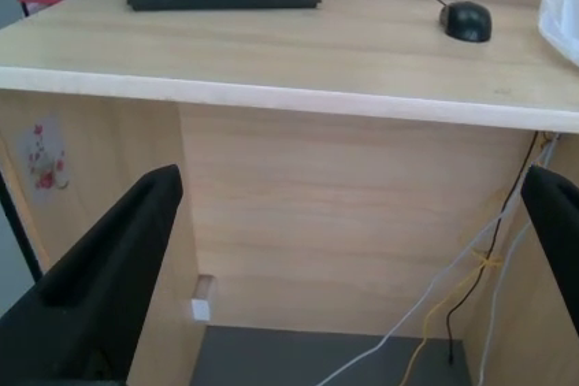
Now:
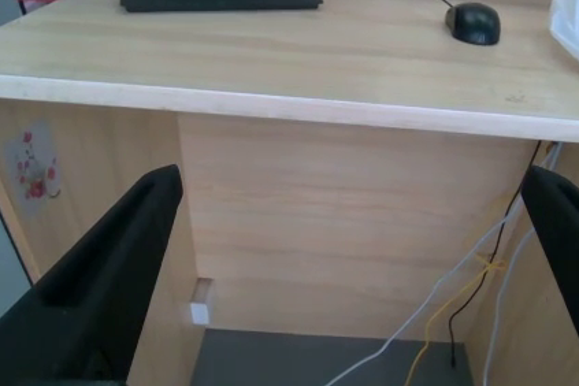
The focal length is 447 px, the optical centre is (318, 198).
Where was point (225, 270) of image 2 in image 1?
[225, 266]
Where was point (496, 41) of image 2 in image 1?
[487, 38]
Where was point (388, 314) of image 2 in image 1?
[386, 310]
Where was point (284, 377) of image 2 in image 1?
[283, 372]
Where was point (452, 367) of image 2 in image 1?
[450, 364]
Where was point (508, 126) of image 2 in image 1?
[495, 116]
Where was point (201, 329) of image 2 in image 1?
[203, 325]
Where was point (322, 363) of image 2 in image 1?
[321, 359]
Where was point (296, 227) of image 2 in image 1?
[295, 224]
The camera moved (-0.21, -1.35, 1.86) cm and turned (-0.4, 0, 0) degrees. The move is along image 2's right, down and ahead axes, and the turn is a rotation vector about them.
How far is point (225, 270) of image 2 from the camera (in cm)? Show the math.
In image 1: (225, 266)
Lens distortion: small
Without the rotation = (225, 266) rotated by (0.4, 0, 0) degrees = (225, 263)
Parallax in y = 263 − 270 = -7 px, too small to triangulate
Depth by eye ≈ 108.2 cm
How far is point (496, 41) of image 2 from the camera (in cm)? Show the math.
In image 1: (487, 38)
Lens distortion: small
Without the rotation = (487, 38) rotated by (0.4, 0, 0) degrees = (487, 34)
Parallax in x = 487 − 496 = -9 px, too small to triangulate
Depth by eye ≈ 46.3 cm
